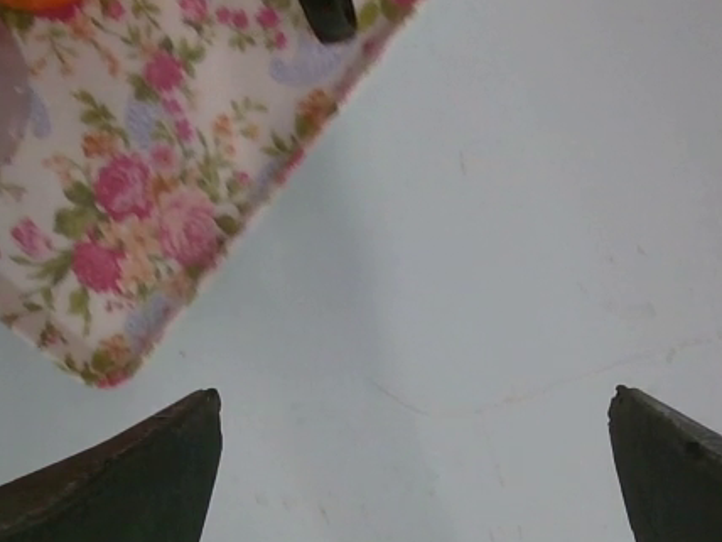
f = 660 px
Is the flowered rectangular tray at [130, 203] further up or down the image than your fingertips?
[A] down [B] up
B

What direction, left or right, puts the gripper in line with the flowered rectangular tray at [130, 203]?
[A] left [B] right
A

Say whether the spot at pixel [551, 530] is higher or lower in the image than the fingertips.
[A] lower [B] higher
A

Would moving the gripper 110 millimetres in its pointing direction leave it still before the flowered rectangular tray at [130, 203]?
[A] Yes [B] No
A

